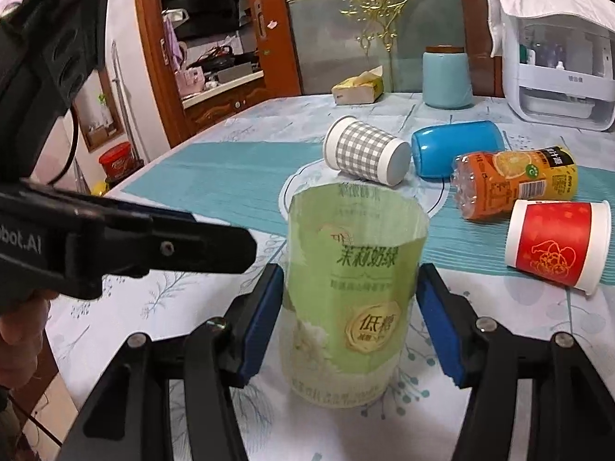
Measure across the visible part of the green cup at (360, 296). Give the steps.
Actual size ≈ 4.7 cm
Edges: (284, 290), (410, 300)
Size in pixels = √((410 − 284)² + (300 − 290)²) = 126 px
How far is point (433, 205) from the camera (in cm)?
28.4
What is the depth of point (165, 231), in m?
0.08
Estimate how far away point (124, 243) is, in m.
0.05
